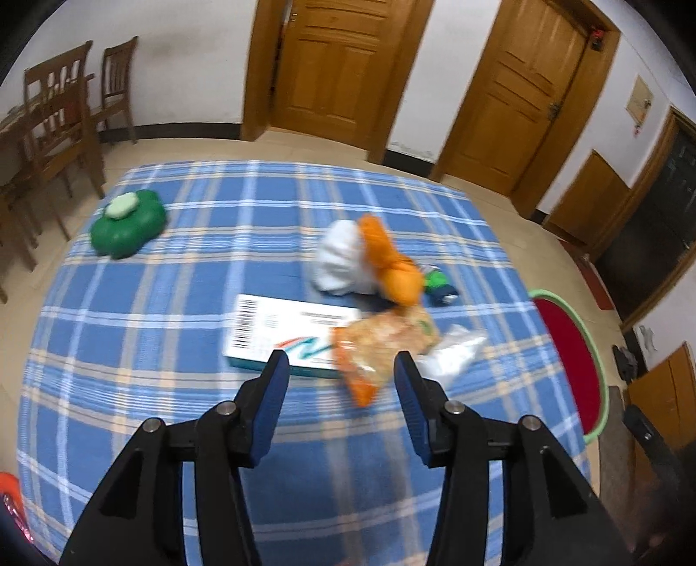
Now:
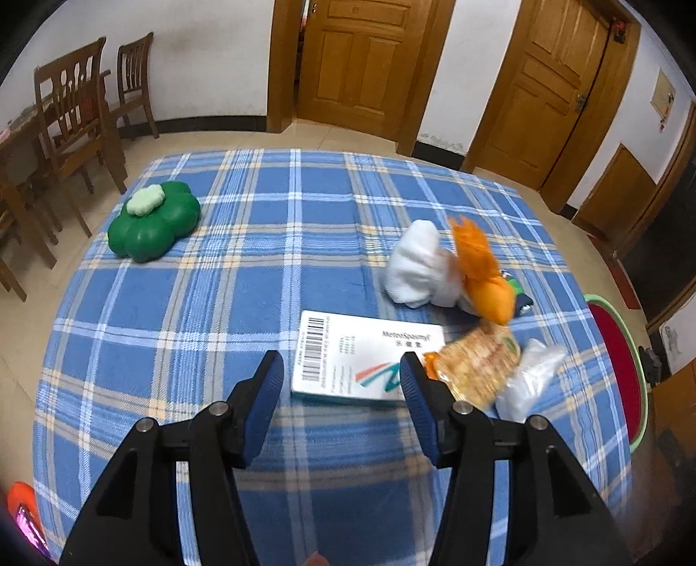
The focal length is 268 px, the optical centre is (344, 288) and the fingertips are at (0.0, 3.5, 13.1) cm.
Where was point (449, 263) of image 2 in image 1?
[363, 255]
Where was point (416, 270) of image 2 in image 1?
[335, 262]
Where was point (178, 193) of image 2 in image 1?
[149, 200]
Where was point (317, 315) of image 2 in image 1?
[250, 298]
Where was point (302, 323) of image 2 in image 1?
[237, 304]
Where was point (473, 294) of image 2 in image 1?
[383, 281]
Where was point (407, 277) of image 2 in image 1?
[329, 268]
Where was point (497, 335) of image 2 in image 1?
[411, 318]
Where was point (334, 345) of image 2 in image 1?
[261, 321]
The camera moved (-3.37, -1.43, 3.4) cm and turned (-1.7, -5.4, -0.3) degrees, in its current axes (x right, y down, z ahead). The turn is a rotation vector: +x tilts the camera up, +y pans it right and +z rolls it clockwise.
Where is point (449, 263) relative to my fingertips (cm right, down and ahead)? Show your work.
In image 1: (363, 255)
Lens distortion: too large to triangulate
Depth by eye ≈ 16.1 cm
Right of the camera ≈ 6.7 cm
Down from the camera ≈ -1.6 cm
From the fingertips = (right, down, depth) - fingertips = (6.7, -1.6, 16.1) - (0.0, 3.5, 13.1) = (6.7, -5.1, 3.0) cm
Would the fingertips close on that exact spot? no
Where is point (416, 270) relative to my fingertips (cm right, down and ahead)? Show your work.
In image 1: (335, 262)
Lens distortion: small
Corrected for the turn = (335, 262) rotated by (1.7, 5.4, 0.3) degrees = (360, 254)
Parallax in x = 360 - 416 = -56 px
Pixels from centre = 360 - 344 = 16 px
Depth = (focal length × move right - pixels from centre × move ahead) / parallax = (268 × (-3.37) - 16 × 3.4) / (-56) = (-903.16 - 54.4) / (-56) = -957.56 / (-56) = 17.1 cm
Right of the camera = (x - centre x) × depth / focal length = (416 - 344) × 17.1 / 268 = 4.6 cm
Down from the camera = (y - centre y) × depth / focal length = (270 - 288) × 17.1 / 268 = -1.1 cm
From the fingertips = (right, down, depth) - fingertips = (4.6, -1.1, 17.1) - (0.0, 3.5, 13.1) = (4.6, -4.6, 4.0) cm
Would the fingertips close on that exact spot? no
